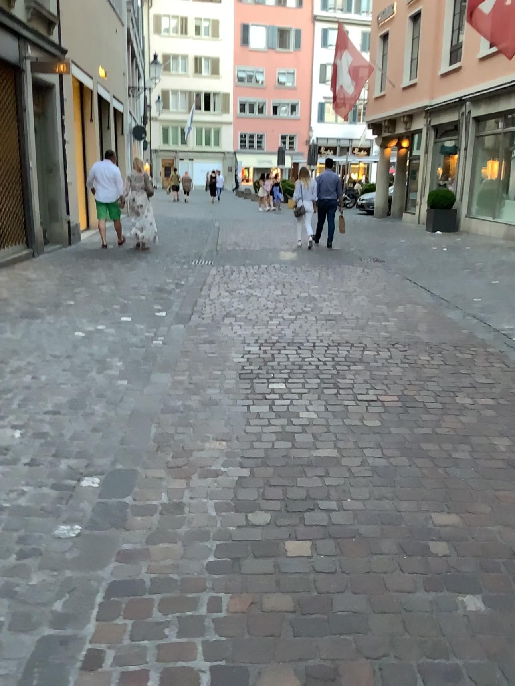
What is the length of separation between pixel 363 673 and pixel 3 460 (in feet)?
6.42

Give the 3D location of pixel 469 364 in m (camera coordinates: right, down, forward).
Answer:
(1.51, 0.15, 4.60)

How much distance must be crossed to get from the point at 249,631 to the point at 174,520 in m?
0.71

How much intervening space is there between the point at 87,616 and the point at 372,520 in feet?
3.59

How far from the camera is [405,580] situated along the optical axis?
209cm

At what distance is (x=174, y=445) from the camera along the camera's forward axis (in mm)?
3207

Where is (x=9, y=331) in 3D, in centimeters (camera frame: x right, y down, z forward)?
(-192, -9, 490)

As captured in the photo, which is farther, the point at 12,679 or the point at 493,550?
the point at 493,550

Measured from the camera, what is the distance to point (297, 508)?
8.41ft

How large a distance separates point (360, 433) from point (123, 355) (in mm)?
1994

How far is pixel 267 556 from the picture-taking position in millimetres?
2230

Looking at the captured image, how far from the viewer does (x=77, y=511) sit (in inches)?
101

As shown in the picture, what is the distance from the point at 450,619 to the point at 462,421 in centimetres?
172

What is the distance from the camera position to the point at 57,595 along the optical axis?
6.71 ft

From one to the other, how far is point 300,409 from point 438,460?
36.1 inches

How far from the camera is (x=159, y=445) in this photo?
3.20 m

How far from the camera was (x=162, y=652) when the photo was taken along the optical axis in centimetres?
178

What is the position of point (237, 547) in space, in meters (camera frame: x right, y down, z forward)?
(-0.07, 0.73, 2.29)

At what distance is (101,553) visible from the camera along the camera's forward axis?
7.44ft
